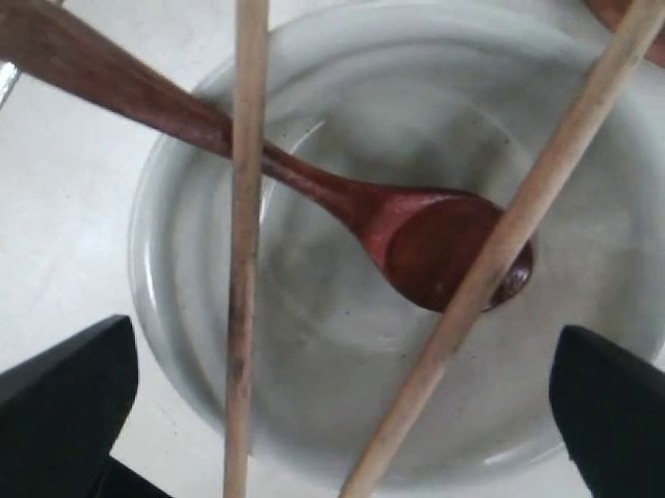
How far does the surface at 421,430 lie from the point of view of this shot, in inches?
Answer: 6.2 inches
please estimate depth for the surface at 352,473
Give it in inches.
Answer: 5.6 inches
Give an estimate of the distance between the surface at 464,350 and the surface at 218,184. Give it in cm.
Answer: 9.7 centimeters
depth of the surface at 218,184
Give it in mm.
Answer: 137 millimeters
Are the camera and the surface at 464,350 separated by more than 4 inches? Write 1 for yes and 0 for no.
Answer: 1
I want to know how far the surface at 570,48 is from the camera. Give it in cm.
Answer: 10.2 centimeters
